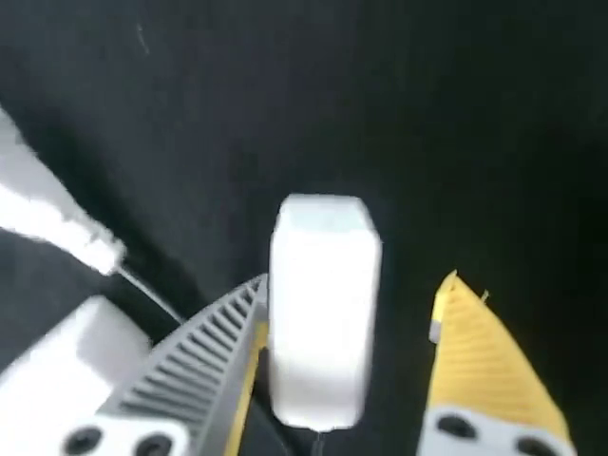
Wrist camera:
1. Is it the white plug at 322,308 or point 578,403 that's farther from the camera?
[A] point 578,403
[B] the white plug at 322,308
A
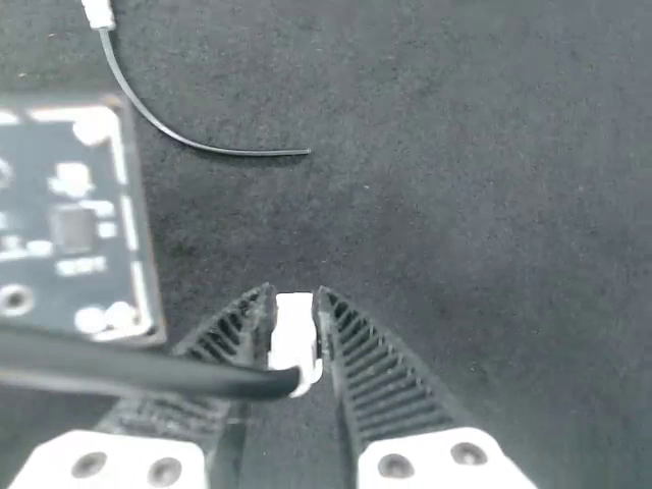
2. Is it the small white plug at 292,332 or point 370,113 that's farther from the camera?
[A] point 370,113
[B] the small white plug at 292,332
A
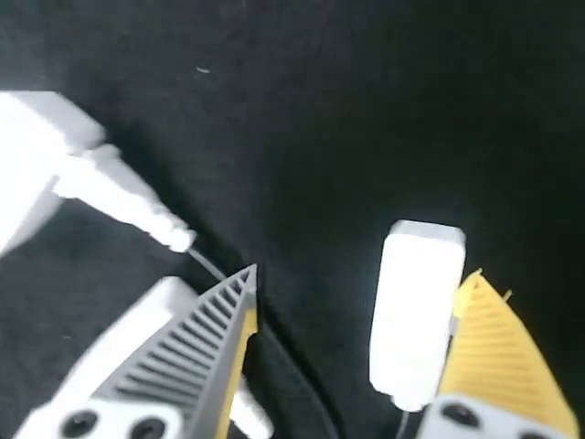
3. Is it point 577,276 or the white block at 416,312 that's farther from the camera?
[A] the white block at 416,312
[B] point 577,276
B
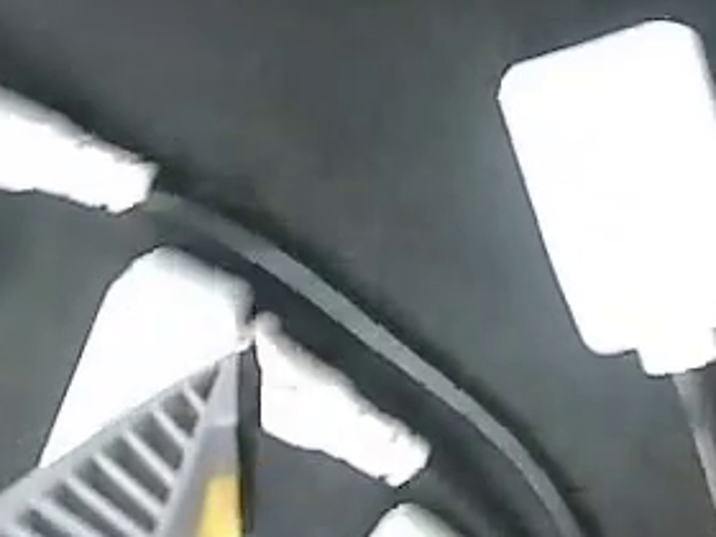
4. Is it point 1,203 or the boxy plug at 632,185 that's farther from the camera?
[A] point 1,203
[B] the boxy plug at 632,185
A
